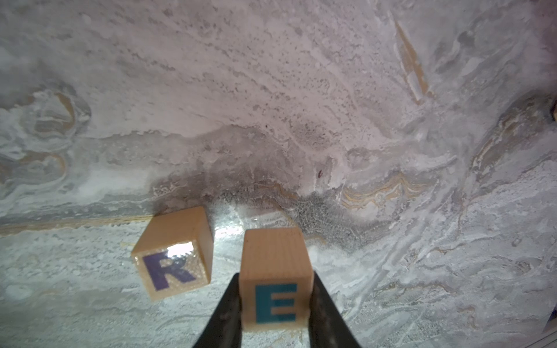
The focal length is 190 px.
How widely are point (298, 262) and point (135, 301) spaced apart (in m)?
0.12

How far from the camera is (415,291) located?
0.20 metres

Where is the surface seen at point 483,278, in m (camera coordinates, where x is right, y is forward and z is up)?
(0.238, 0.223, -0.115)

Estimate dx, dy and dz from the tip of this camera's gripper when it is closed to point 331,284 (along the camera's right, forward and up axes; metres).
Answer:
(0.047, 0.071, -0.040)

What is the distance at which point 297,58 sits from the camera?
10.7 cm

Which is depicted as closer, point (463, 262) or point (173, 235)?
point (173, 235)

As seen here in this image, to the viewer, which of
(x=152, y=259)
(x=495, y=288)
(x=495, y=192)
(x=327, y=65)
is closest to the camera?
(x=152, y=259)

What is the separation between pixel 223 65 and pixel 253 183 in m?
0.06

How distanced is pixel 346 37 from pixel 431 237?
17.8cm

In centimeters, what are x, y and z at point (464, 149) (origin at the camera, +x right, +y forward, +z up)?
(15.2, 15.7, 1.7)

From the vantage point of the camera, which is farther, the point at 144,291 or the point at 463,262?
the point at 463,262

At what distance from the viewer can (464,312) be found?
23.6 centimetres

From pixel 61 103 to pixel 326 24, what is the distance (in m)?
0.13

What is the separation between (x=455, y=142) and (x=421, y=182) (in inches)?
1.48

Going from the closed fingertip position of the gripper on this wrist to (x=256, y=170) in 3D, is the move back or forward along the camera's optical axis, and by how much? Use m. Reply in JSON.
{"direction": "forward", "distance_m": 0.025}

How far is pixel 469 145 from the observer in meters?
0.16

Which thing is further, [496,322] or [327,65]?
[496,322]

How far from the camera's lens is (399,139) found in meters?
0.14

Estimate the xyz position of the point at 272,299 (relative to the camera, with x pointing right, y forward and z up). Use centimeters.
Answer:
(-0.2, 7.6, -4.7)

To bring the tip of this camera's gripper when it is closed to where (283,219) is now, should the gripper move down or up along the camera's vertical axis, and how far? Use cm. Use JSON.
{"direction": "up", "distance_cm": 1.9}

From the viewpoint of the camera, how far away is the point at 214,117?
106mm

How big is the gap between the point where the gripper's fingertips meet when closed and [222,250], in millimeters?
51

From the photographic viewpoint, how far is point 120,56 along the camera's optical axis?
8.9 centimetres

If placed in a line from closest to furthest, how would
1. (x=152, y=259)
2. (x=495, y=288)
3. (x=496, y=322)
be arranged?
(x=152, y=259) < (x=495, y=288) < (x=496, y=322)

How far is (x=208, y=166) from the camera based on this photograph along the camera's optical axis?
0.11m

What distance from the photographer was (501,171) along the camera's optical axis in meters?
0.18

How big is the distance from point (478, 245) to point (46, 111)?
346 mm
